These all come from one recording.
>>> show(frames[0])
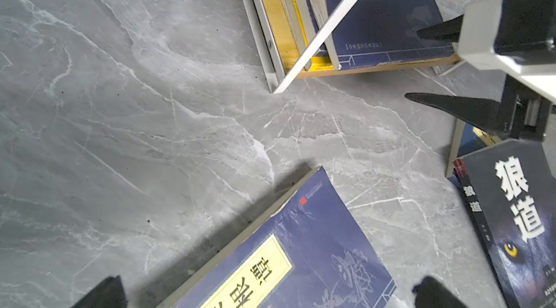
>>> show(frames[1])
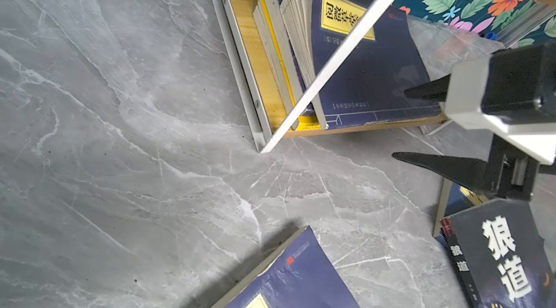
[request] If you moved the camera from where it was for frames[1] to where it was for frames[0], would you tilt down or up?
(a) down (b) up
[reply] (a)
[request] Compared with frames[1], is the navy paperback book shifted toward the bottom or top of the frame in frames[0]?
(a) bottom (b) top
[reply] (b)
